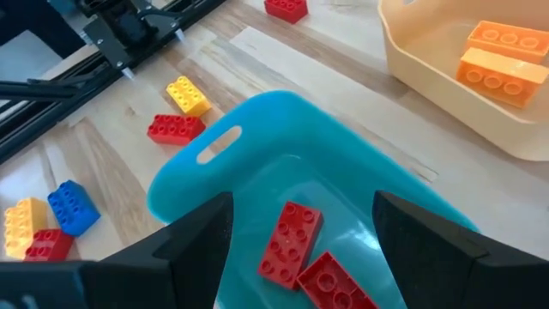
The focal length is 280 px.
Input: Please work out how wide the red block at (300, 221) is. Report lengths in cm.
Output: 3.3 cm
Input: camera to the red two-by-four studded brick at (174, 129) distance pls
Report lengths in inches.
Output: 13.0 in
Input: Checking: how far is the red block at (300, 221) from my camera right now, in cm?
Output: 22.8 cm
